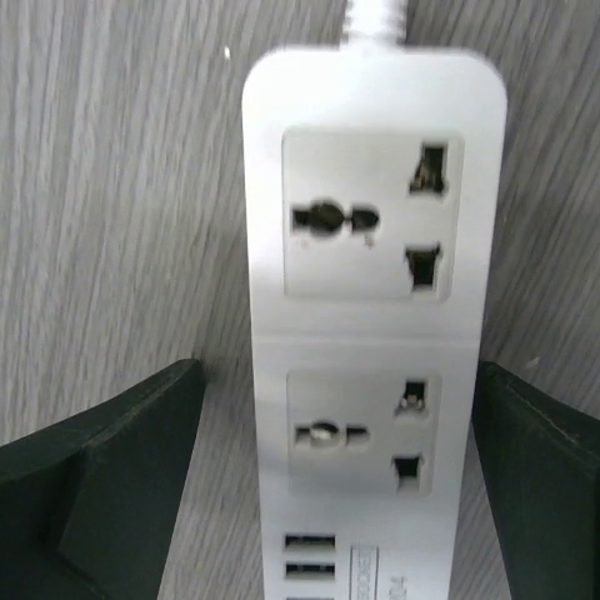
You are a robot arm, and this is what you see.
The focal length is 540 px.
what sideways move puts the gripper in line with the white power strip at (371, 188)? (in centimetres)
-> right by 0.8 centimeters
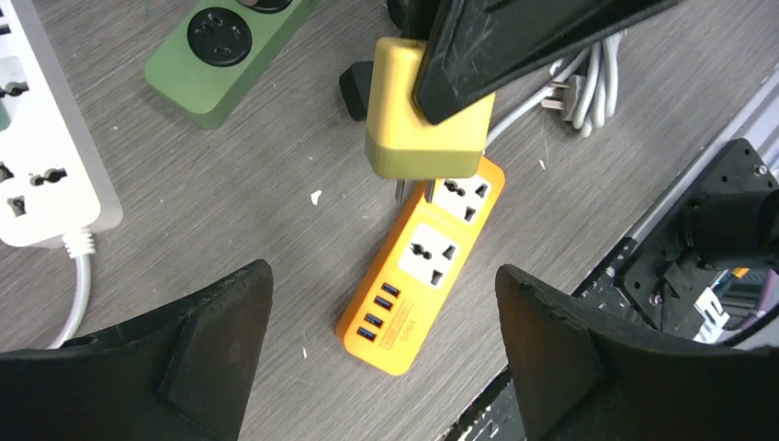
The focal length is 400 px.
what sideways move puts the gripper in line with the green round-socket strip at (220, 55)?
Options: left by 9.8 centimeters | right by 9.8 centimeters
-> left by 9.8 centimeters
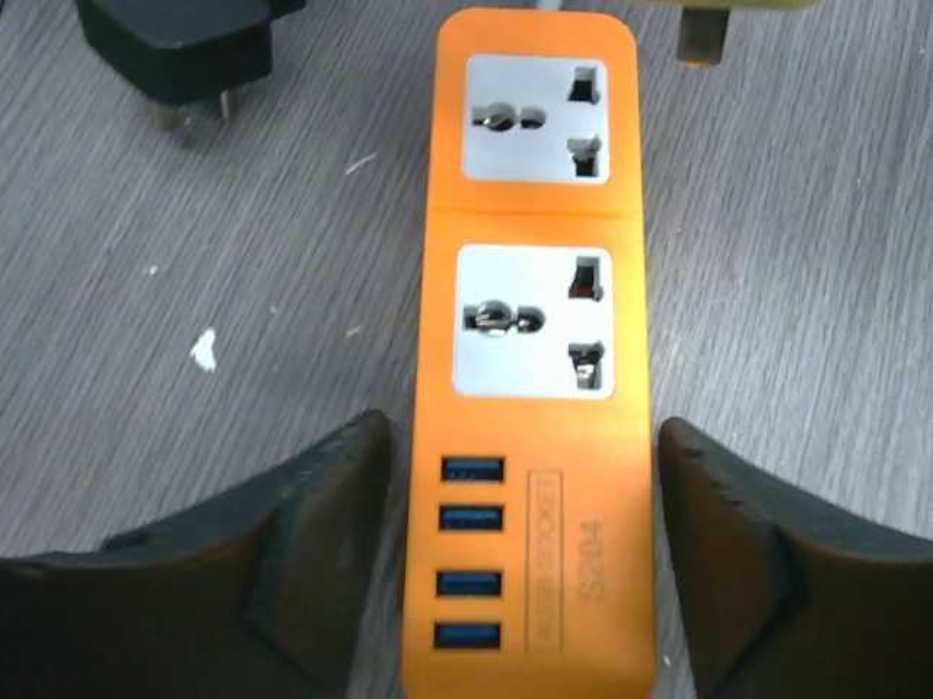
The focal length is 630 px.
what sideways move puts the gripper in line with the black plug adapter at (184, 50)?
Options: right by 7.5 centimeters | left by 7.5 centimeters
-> left by 7.5 centimeters
